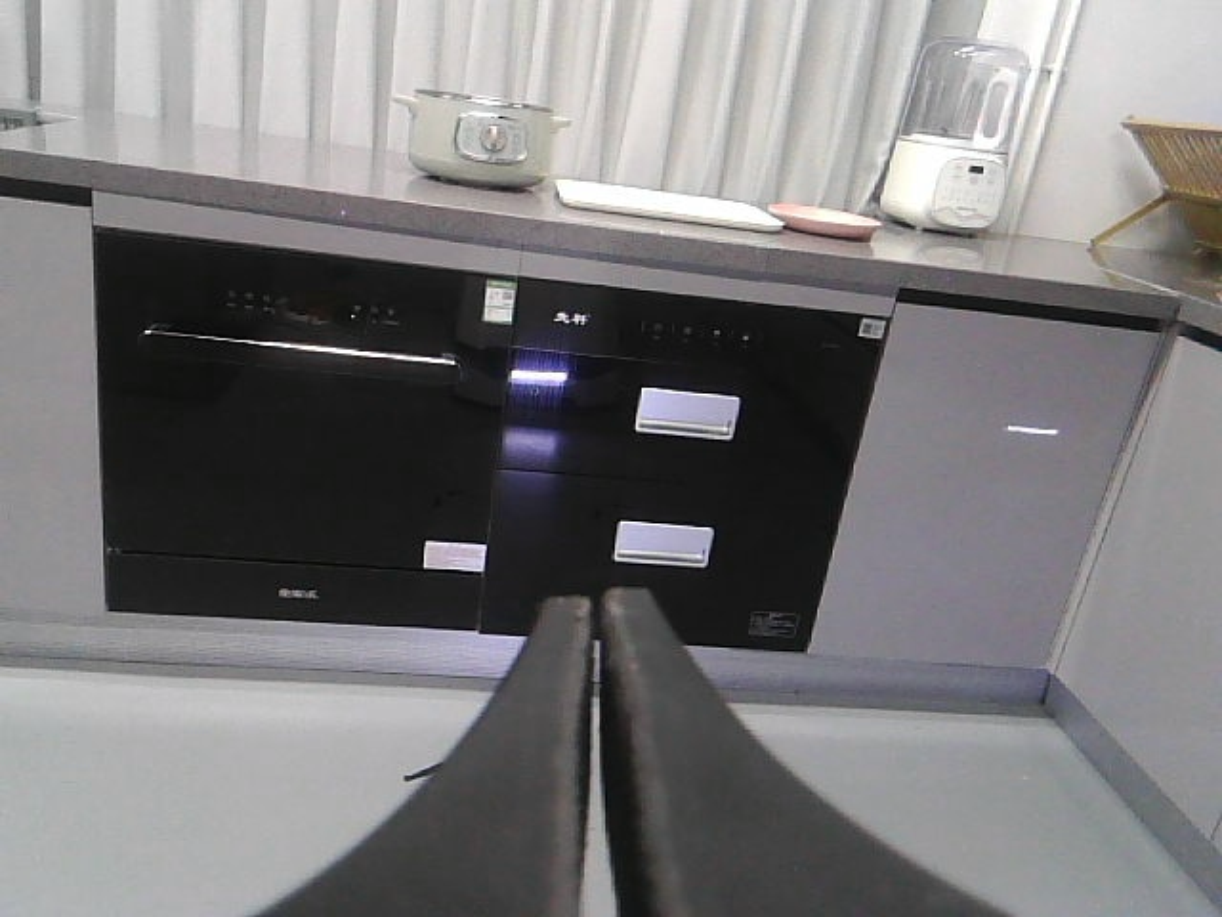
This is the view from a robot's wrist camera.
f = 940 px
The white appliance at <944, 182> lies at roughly 1.84 m from the camera.
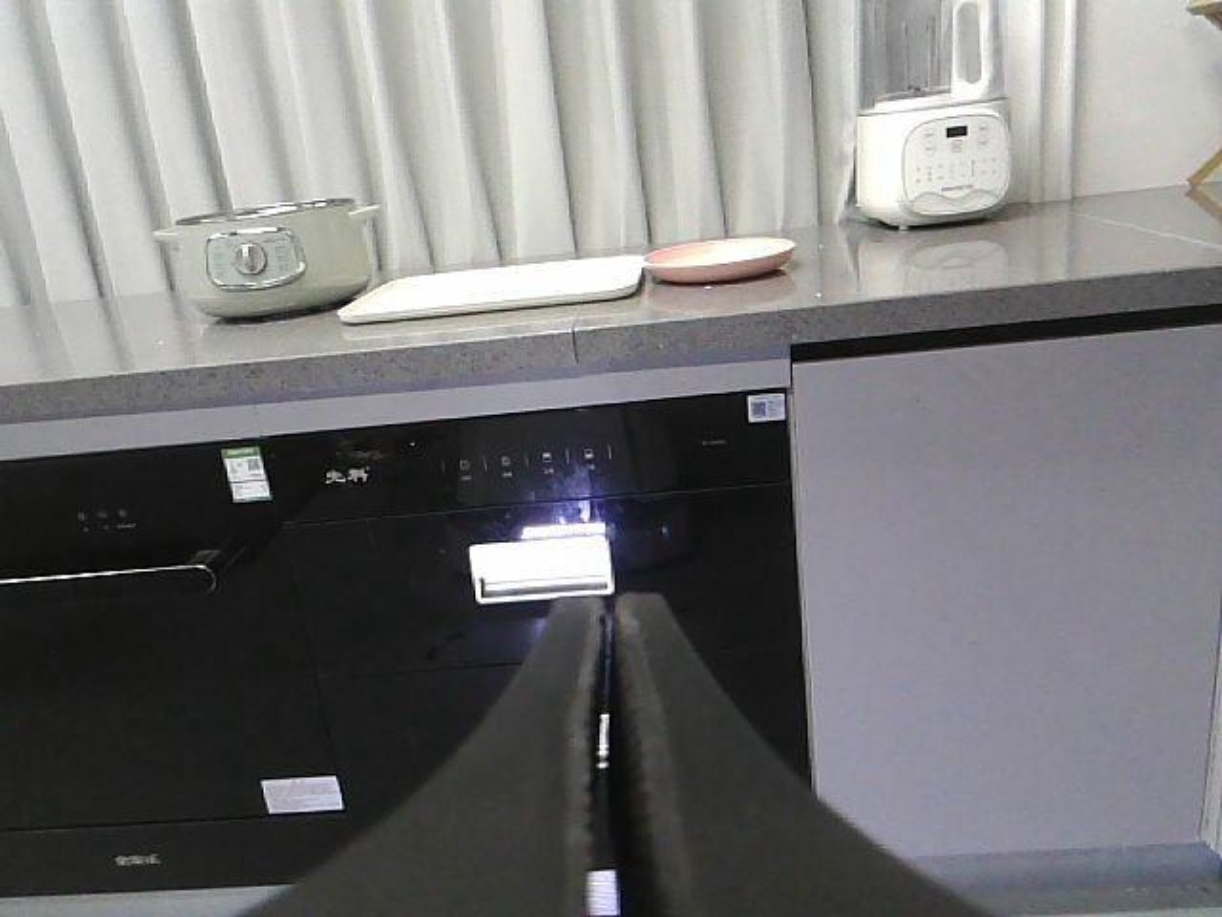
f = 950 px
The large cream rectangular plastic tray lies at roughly 1.22 m from the camera.
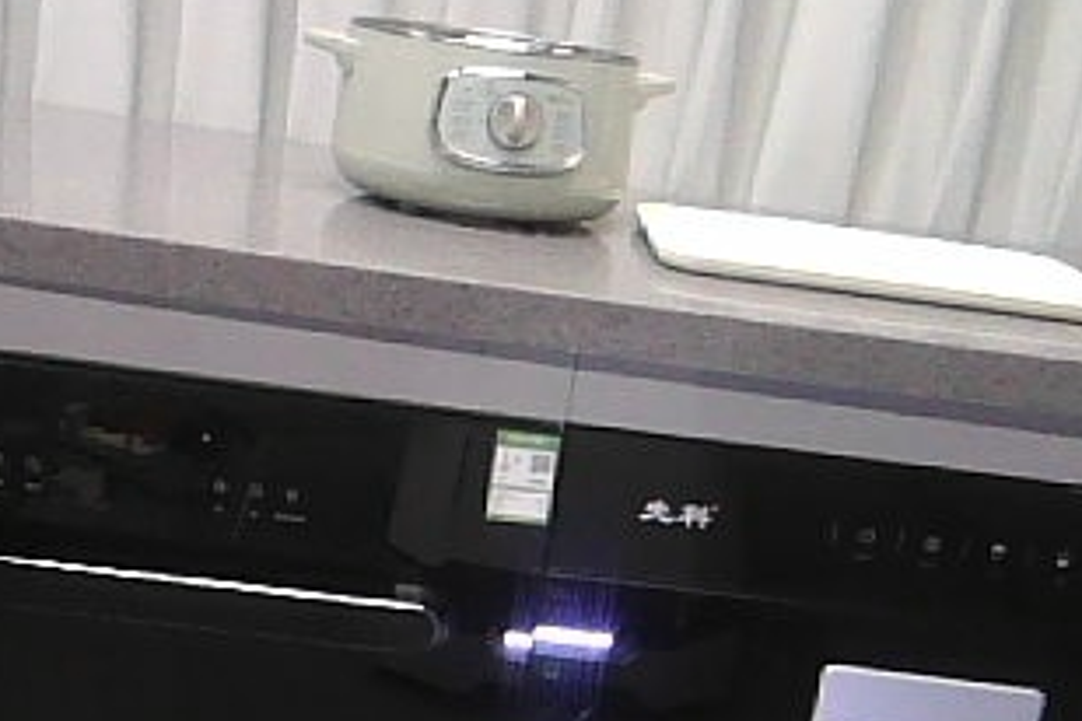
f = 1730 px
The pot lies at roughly 1.31 m from the camera.
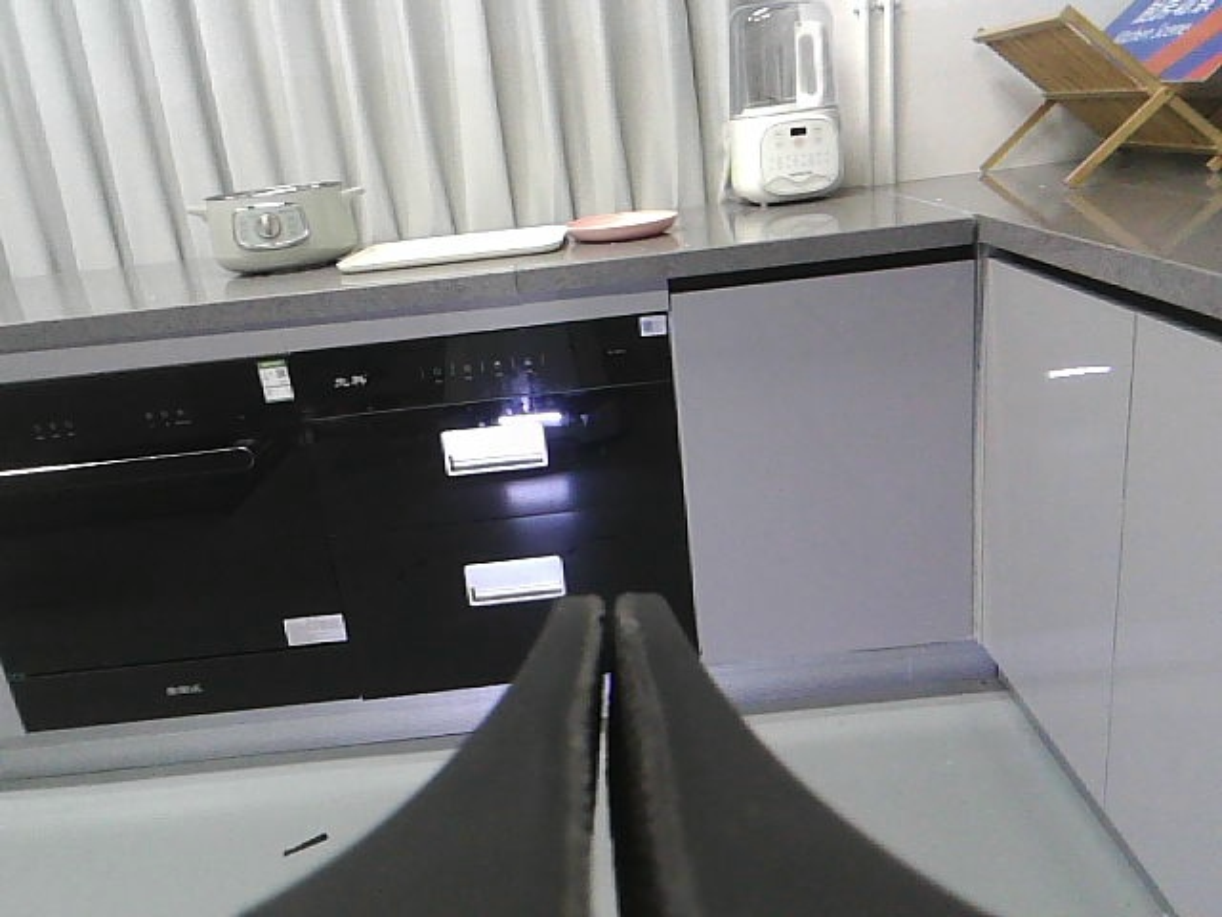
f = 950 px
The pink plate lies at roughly 1.55 m from the camera.
